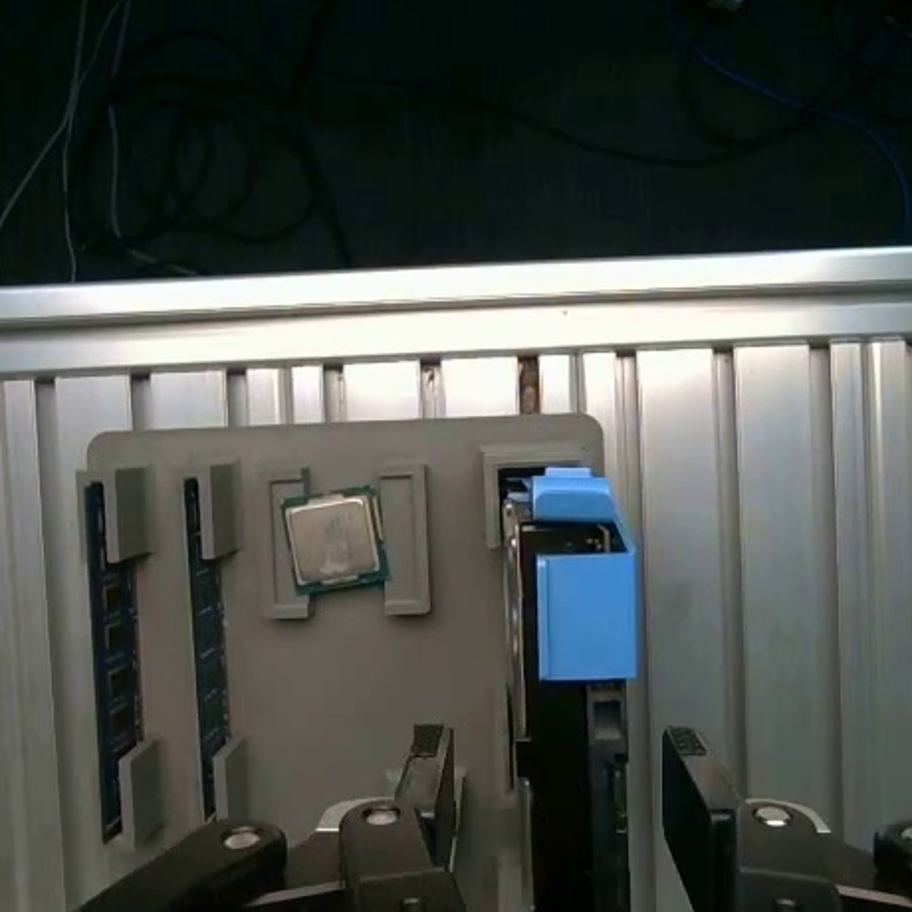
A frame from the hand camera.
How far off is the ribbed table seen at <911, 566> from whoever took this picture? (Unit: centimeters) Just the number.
32.2
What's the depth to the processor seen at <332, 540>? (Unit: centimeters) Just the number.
30.1
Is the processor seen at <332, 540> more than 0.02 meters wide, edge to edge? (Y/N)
Y
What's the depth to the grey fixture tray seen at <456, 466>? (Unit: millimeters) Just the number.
313
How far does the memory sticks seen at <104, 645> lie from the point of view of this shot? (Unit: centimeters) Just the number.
29.0
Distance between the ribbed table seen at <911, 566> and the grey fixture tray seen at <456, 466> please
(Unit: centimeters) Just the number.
19.2
